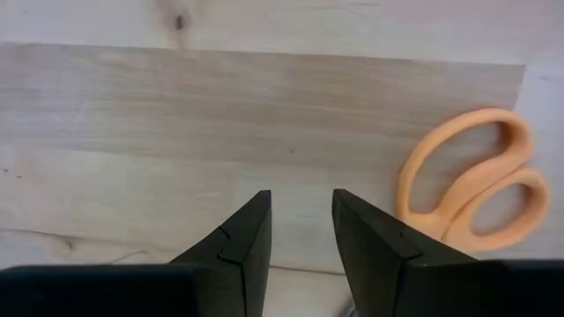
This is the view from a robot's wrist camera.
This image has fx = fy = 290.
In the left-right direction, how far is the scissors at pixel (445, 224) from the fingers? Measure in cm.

right 6.5 cm

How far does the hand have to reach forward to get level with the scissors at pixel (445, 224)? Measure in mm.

17 mm

